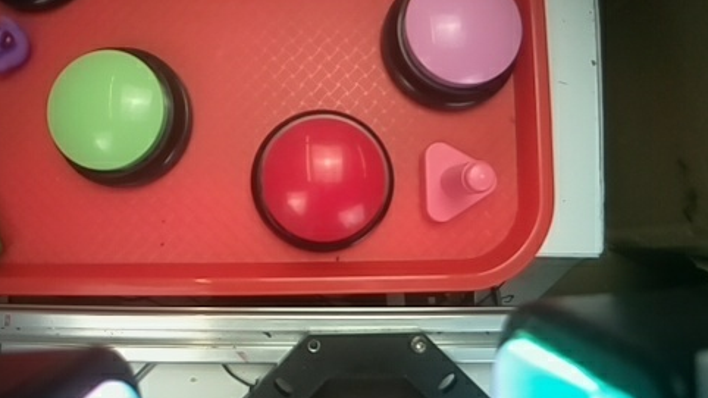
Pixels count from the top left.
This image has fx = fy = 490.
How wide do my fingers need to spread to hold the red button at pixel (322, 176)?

About 8.0 centimeters.

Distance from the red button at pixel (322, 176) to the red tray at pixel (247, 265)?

~7.5 centimeters

